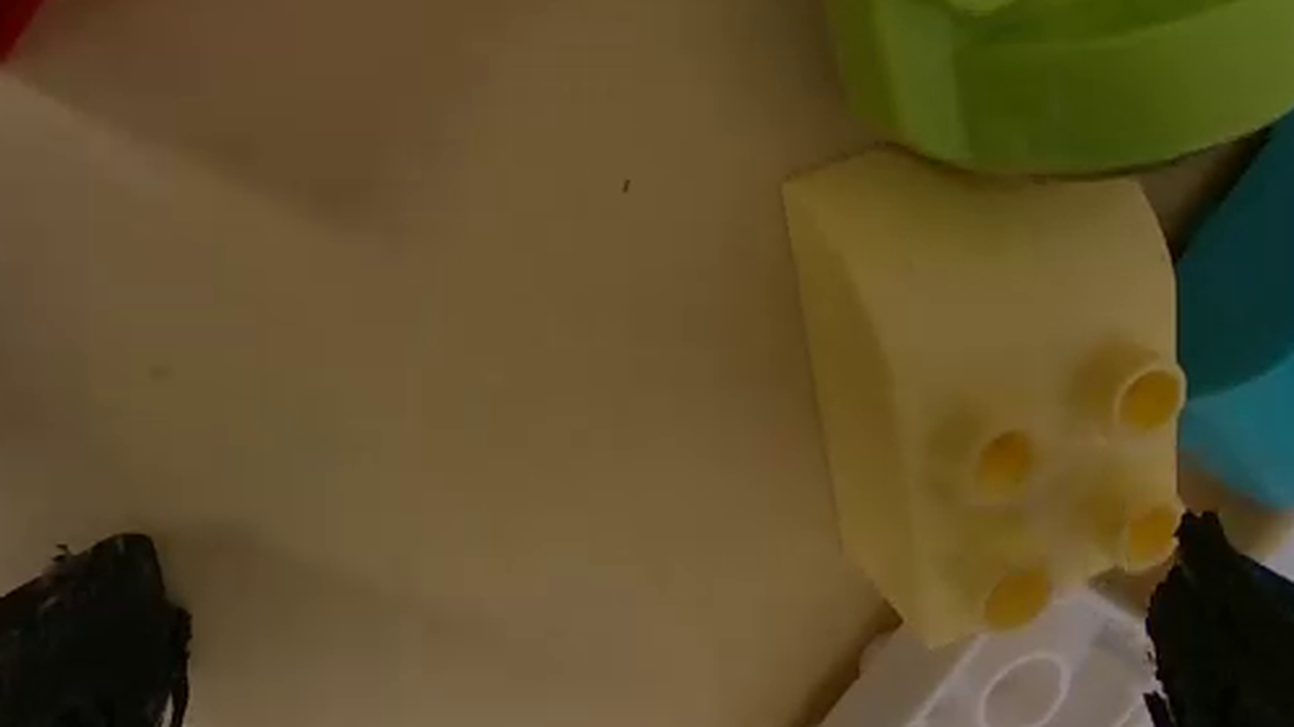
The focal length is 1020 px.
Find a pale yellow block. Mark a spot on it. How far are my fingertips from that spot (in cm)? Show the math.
Where the fingertips would meet: at (657, 600), depth ≈ 9.5 cm
Pale yellow block: at (985, 319), depth ≈ 9.5 cm
Forward = object depth - fingertip depth = 9.5 - 9.5 = 0.0 cm
Right of the fingertips ≈ 3.1 cm
Down from the fingertips ≈ -2.6 cm
Total distance = sqrt(forward^2 + right^2 + down^2) = sqrt(0.0^2 + 3.1^2 + (-2.6)^2) = 4.0 cm
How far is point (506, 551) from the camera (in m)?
0.108
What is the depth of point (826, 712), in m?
0.130
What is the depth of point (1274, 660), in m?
0.077
